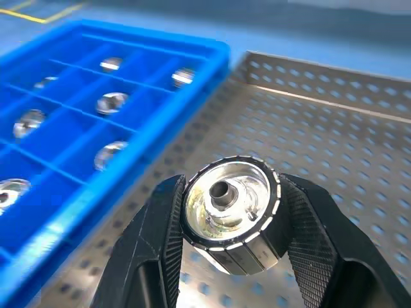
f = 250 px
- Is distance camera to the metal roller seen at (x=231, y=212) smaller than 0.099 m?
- Yep.
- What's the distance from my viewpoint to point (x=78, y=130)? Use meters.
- About 0.265 m.
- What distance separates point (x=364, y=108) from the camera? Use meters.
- About 0.265 m.
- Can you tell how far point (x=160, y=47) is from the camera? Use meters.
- About 0.307 m.
